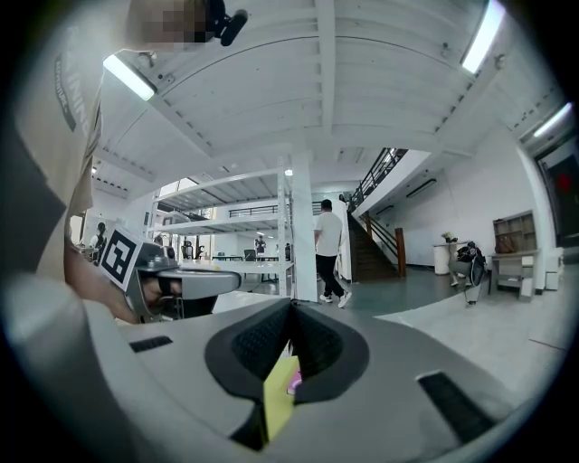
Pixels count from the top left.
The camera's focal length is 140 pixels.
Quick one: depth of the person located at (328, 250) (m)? Approximately 2.048 m.
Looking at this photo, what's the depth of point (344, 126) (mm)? Estimated at 1672 mm.
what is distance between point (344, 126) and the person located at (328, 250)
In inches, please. approx 75.1 in
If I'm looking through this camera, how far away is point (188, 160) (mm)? About 2069 mm.
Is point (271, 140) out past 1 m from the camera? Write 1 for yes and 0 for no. 1
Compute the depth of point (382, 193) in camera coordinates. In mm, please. About 3733 mm.
